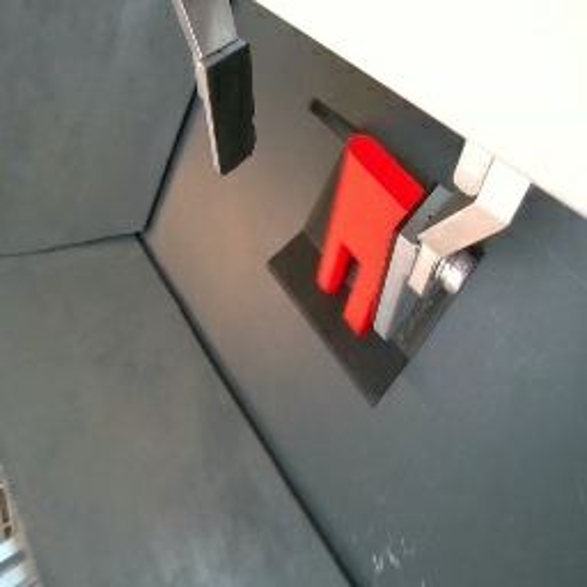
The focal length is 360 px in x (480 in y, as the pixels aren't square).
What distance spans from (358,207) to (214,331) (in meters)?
0.218

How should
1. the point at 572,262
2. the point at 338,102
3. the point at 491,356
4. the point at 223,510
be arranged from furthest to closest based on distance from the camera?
the point at 223,510 → the point at 338,102 → the point at 491,356 → the point at 572,262

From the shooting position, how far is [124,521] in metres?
0.324

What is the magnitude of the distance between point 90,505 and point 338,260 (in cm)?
28.4

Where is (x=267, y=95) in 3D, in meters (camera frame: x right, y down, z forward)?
(-0.018, -0.137, 0.327)

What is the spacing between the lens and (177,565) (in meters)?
0.312

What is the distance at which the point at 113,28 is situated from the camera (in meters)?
0.339

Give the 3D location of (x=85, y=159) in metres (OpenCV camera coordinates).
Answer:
(-0.219, -0.110, 0.388)

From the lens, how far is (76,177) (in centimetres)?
39.5

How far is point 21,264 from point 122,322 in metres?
0.147

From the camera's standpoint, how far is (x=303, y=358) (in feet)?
1.072

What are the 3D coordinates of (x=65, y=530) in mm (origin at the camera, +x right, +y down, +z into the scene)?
(-202, 162, 322)

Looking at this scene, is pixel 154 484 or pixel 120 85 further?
pixel 120 85

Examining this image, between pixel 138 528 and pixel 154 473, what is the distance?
37 millimetres

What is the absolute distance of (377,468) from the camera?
0.970 feet

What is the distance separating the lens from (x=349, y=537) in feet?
1.031

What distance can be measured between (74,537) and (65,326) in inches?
6.51

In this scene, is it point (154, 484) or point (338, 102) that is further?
point (154, 484)

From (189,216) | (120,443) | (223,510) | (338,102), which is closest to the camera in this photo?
(338,102)

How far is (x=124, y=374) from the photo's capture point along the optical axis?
0.373m

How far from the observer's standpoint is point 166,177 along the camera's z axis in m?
0.408

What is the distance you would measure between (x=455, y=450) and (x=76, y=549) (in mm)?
329

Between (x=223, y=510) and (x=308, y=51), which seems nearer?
(x=308, y=51)
